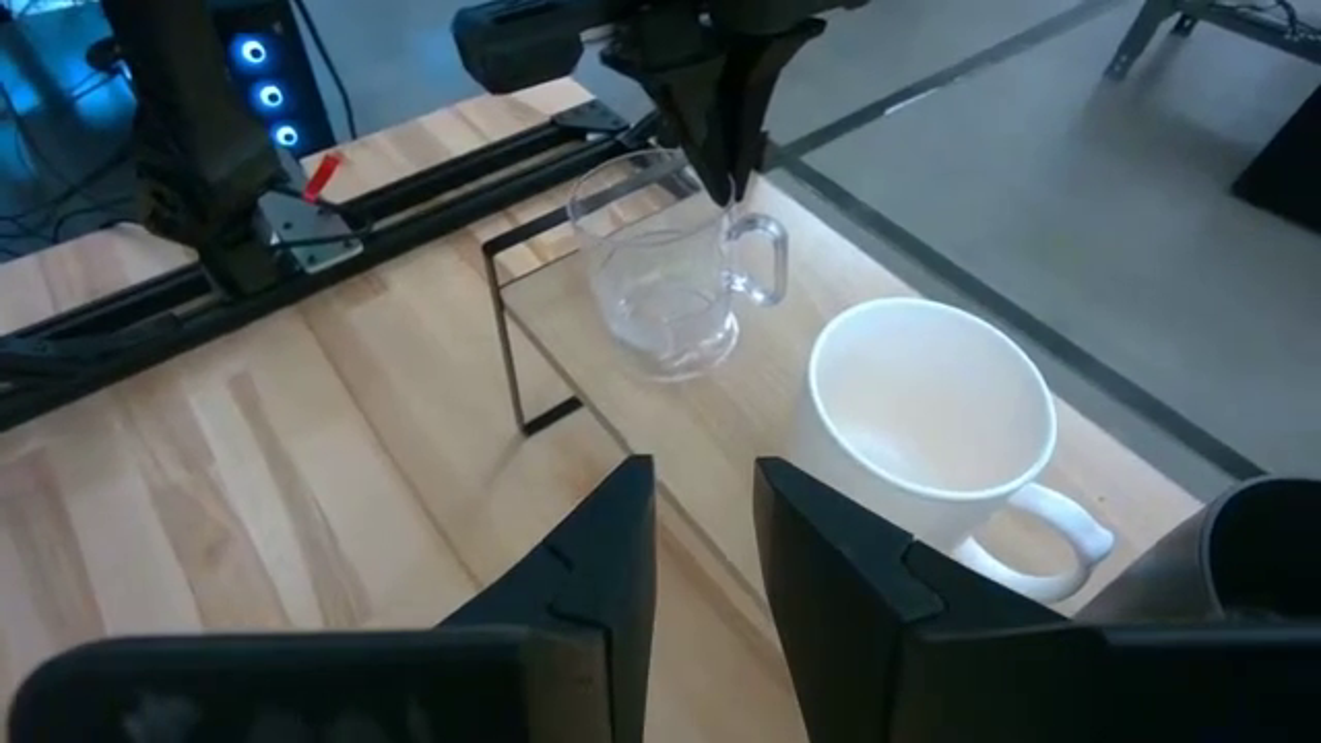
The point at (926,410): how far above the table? roughly 20 cm
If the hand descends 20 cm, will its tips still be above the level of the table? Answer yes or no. yes
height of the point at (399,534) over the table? roughly 0 cm
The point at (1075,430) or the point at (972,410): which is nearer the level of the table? the point at (1075,430)
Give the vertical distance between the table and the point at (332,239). roughly 3 cm
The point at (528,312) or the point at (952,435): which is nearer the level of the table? the point at (528,312)
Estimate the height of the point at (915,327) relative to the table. roughly 23 cm
